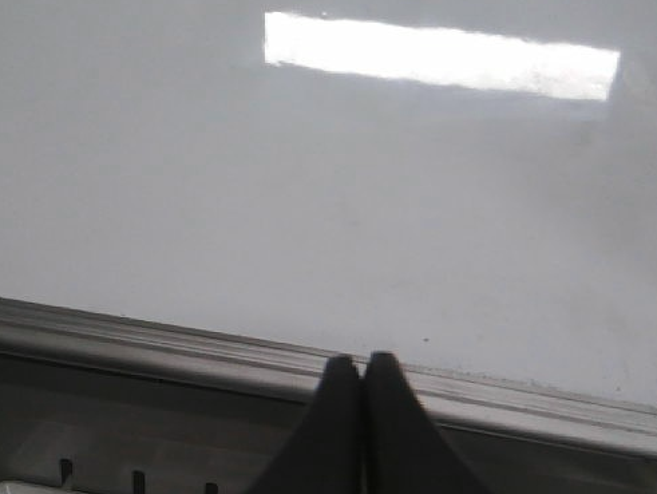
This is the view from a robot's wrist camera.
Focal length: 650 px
measured depth of the spot at (499, 66): 30.4cm
the spot at (459, 162) range from camera: 29.4cm
camera-to-spot at (637, 67) distance: 30.1cm
